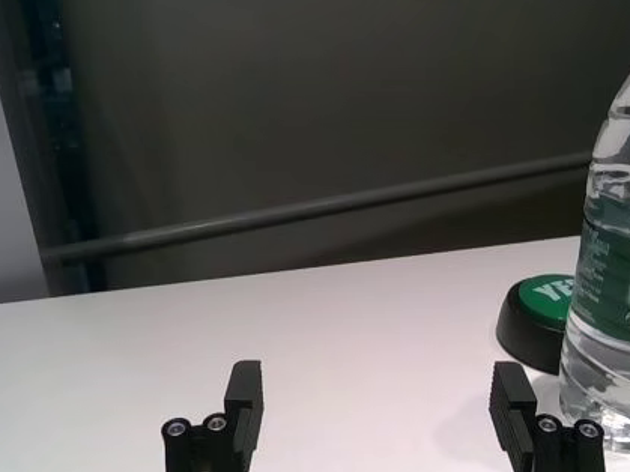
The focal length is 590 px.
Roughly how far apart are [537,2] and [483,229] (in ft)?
1.433

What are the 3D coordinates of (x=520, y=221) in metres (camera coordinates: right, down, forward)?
(0.425, -0.030, 1.192)

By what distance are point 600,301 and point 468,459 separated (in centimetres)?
11.1

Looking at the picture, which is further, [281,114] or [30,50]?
[281,114]

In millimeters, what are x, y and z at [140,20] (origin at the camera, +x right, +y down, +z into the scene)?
(-242, -300, 820)

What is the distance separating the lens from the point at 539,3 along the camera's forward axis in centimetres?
99.1

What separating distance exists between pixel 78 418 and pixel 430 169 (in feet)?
2.642

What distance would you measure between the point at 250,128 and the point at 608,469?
73.4 centimetres

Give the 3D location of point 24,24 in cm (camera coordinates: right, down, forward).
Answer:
(-37.7, -27.5, 77.4)

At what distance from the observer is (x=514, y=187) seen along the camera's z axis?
1.155m

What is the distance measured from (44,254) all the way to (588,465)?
53.5 cm

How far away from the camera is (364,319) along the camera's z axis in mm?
458

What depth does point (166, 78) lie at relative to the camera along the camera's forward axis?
86.2 cm

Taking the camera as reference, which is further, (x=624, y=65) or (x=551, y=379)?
(x=624, y=65)

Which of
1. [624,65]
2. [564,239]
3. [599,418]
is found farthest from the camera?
[624,65]

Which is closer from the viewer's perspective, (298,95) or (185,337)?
(185,337)

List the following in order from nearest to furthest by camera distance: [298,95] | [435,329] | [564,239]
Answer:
[435,329] < [564,239] < [298,95]

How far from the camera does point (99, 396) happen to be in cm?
39.1

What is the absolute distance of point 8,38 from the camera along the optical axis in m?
0.585

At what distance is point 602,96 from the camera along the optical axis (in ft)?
3.656

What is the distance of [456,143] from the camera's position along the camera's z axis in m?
1.052

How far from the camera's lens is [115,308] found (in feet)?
1.625

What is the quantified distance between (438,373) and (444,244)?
79.3cm
